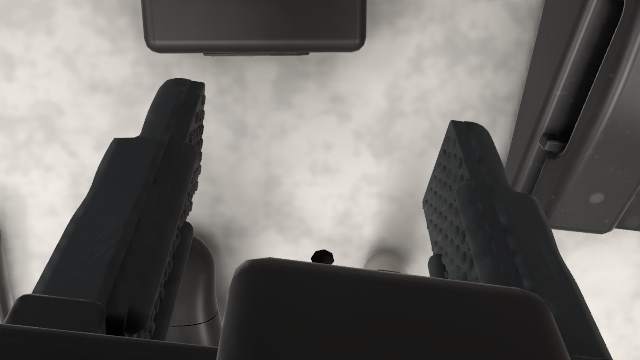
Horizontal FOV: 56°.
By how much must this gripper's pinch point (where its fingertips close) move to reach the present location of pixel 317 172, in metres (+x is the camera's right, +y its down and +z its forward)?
(-0.002, 0.004, 0.228)

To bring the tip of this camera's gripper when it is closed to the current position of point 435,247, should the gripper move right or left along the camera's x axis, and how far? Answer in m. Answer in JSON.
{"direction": "right", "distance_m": 0.029}

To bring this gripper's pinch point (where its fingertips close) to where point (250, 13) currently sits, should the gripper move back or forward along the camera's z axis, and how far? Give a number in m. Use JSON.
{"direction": "forward", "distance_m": 0.154}

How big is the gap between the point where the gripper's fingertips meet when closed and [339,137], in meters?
0.223

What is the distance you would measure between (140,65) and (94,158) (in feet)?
0.219

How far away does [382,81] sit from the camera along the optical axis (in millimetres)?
371

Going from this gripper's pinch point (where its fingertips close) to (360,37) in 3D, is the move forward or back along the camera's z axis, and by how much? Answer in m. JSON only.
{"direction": "forward", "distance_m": 0.161}

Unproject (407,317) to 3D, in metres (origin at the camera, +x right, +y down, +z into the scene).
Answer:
(0.008, 0.012, 0.053)

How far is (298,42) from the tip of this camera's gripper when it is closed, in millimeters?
172

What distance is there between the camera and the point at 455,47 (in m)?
0.367

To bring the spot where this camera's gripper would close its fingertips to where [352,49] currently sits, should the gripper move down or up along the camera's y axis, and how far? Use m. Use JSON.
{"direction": "up", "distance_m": 0.062}

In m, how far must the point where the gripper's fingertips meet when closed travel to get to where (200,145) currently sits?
0.032

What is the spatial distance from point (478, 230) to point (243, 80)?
0.270 m

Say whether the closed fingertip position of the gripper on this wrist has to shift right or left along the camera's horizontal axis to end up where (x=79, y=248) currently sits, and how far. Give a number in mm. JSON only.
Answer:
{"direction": "left", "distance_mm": 39}

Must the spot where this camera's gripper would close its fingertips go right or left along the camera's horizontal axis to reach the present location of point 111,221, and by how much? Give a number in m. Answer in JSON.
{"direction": "left", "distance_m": 0.036}

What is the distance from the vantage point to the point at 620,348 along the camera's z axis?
1.438ft

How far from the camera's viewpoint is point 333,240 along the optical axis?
1.315ft

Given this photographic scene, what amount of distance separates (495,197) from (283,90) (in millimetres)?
257

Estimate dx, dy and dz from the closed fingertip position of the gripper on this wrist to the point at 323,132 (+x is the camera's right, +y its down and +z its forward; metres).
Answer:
(0.002, -0.021, 0.220)

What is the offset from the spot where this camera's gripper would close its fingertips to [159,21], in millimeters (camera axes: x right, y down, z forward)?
(-84, -73, 152)
